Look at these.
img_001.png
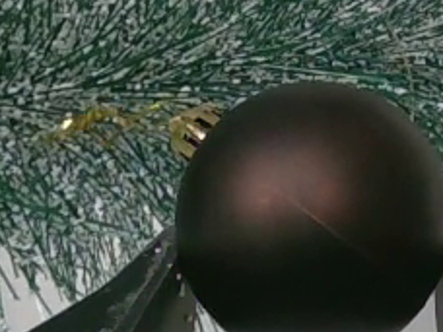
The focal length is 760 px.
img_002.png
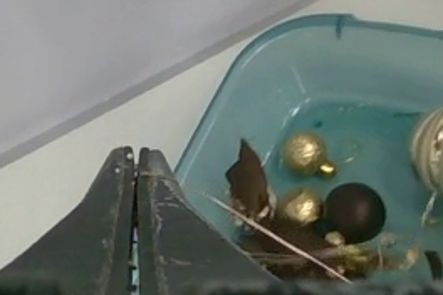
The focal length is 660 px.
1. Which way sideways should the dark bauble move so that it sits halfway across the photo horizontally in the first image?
left
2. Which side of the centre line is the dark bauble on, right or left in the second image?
right
